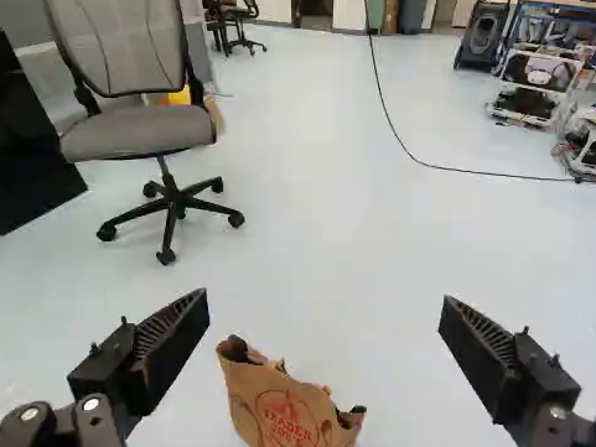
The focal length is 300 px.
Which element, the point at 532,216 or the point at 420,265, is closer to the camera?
the point at 420,265

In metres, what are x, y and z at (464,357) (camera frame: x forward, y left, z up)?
(0.144, -0.085, -0.069)

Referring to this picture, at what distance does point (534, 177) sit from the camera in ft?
6.427

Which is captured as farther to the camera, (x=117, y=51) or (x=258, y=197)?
(x=258, y=197)

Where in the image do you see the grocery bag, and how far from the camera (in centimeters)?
[289, 425], 67.6 centimeters

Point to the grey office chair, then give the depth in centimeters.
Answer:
(131,72), 111.6 centimeters

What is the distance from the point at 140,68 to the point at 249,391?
1.125 metres

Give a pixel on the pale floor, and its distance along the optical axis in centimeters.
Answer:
(373,247), 144.4 centimeters

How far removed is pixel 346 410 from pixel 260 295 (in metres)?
0.542

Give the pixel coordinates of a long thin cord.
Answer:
(483,173)

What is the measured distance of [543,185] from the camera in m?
1.884

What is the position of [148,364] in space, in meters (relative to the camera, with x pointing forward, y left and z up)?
(0.124, 0.061, -0.058)

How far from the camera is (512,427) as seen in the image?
106 millimetres

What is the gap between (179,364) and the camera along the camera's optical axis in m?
0.153

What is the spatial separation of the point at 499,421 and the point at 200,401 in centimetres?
102.8

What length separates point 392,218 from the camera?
5.328 feet

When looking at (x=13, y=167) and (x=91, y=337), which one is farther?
(x=13, y=167)

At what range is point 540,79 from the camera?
246.1cm

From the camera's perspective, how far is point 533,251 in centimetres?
140.0

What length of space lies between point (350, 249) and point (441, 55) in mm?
5383

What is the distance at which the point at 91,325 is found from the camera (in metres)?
1.162
